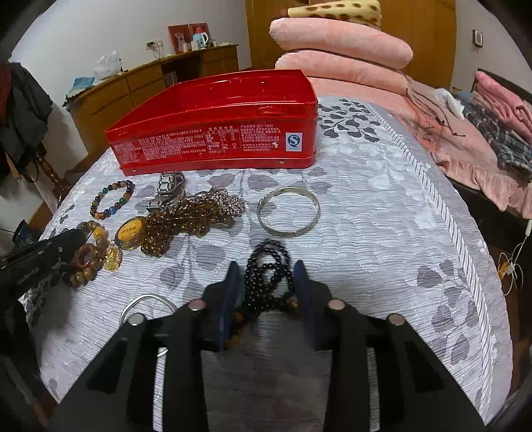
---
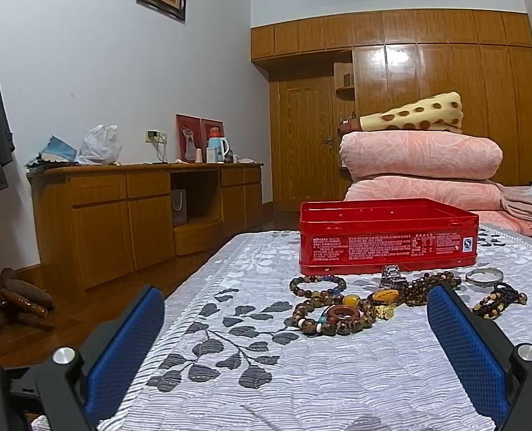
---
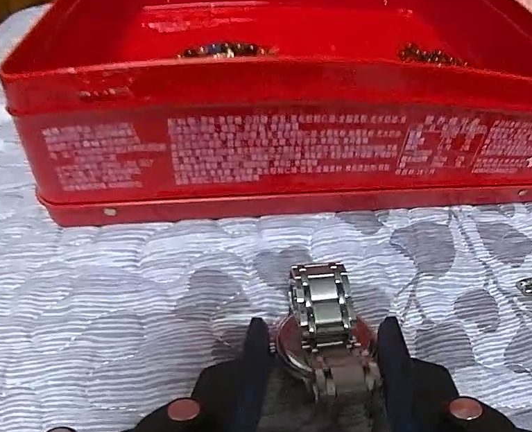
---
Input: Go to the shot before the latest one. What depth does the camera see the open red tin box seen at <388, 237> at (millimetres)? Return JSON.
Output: {"result_mm": 382}
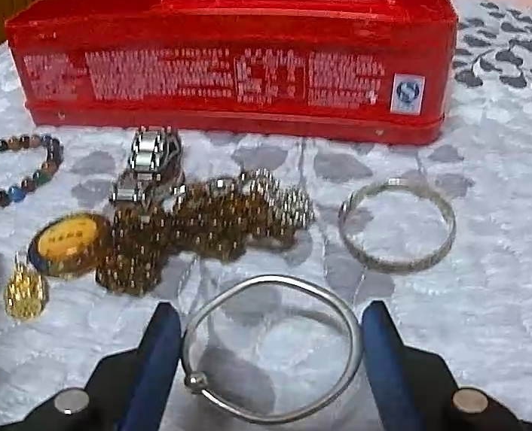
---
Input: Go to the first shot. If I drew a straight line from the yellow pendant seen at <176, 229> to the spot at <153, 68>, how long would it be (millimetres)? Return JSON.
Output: {"result_mm": 1857}
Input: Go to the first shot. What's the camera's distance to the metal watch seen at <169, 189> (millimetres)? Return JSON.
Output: {"result_mm": 171}
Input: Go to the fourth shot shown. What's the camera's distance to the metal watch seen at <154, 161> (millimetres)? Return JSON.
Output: {"result_mm": 206}
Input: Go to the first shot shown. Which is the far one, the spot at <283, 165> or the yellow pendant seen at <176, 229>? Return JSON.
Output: {"result": "spot at <283, 165>"}
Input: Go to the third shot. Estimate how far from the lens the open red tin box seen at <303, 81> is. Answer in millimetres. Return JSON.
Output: {"result_mm": 122}
